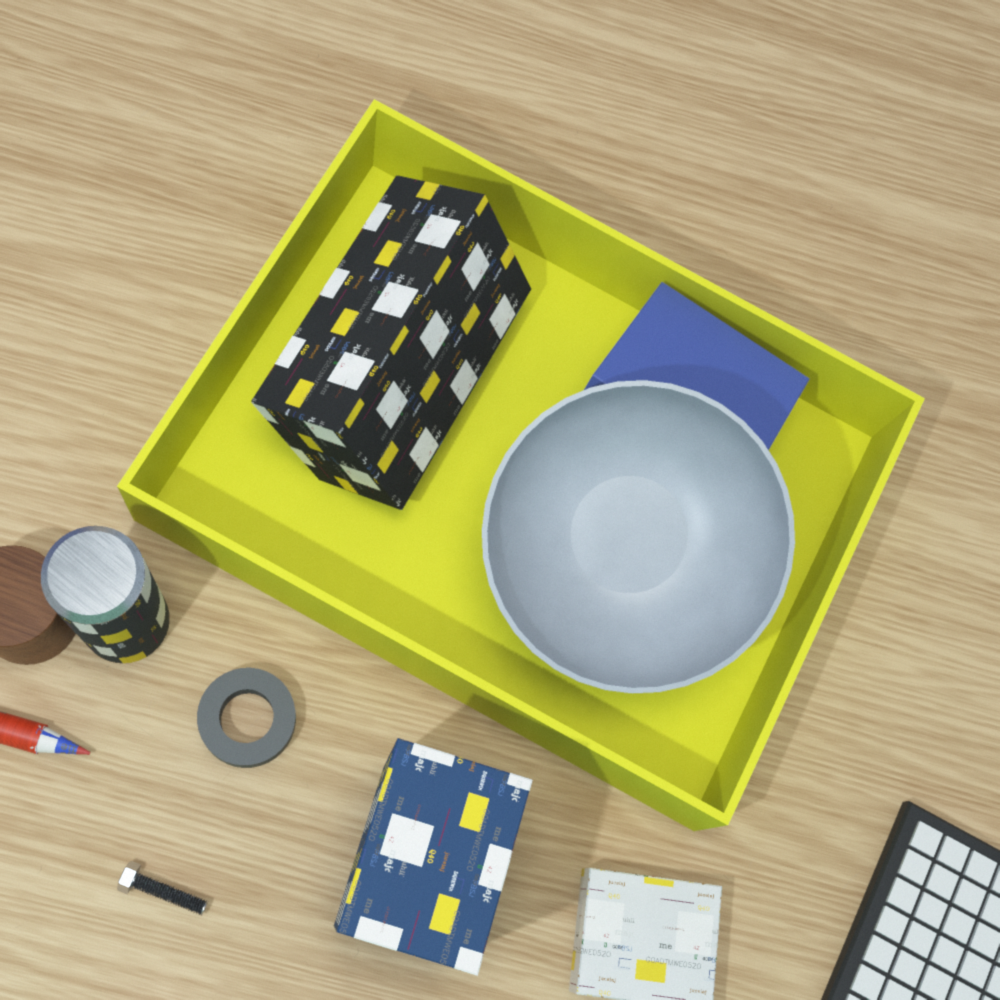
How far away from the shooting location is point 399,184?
33.56 inches

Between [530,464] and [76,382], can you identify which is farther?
[76,382]

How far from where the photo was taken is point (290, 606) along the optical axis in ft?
2.812

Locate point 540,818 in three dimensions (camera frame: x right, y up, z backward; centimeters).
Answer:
(2.5, -19.5, -84.3)

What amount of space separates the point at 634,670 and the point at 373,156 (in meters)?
0.396

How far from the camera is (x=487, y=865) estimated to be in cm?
67.4

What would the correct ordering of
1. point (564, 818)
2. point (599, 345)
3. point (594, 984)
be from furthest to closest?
point (599, 345)
point (564, 818)
point (594, 984)

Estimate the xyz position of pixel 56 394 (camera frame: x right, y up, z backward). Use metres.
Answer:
(-0.284, 0.068, -0.879)

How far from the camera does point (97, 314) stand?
0.898 meters

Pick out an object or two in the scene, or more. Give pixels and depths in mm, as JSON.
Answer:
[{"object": "bolt", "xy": [158, 889], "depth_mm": 794}, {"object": "box", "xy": [433, 856], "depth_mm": 672}]

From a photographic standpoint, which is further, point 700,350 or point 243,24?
point 243,24

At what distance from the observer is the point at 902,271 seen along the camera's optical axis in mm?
982

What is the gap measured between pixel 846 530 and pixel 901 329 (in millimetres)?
186

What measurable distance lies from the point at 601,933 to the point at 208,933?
229 mm

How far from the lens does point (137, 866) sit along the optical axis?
797mm

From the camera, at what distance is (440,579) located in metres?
0.874

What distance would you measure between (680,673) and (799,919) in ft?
0.613

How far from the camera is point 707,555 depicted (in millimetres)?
828
